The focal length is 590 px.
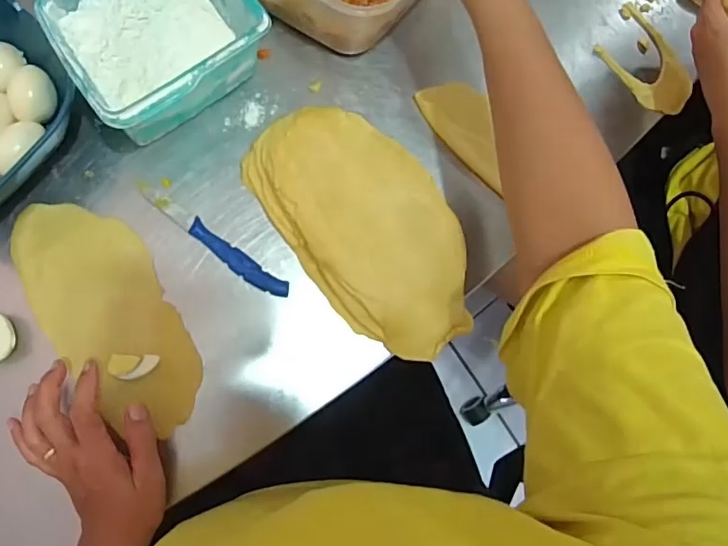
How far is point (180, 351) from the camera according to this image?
16.49 inches

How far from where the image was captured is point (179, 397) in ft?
1.36

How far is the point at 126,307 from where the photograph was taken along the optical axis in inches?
16.35

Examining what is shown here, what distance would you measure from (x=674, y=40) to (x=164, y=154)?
553 millimetres

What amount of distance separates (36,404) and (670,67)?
0.66 metres

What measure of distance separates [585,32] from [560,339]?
386 mm

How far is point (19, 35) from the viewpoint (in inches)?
15.62

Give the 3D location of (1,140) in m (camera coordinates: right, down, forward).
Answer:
(-0.287, -0.102, 0.390)

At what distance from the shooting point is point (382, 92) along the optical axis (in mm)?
475

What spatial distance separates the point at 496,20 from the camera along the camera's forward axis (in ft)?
1.13

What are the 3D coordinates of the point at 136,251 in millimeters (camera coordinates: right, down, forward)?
(-171, -14, 419)

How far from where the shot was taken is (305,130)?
1.397 feet

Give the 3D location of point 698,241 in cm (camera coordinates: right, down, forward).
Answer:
(39.5, -2.6, 60.2)

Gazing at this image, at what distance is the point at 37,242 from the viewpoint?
1.343ft

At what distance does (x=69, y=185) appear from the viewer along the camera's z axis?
16.70 inches
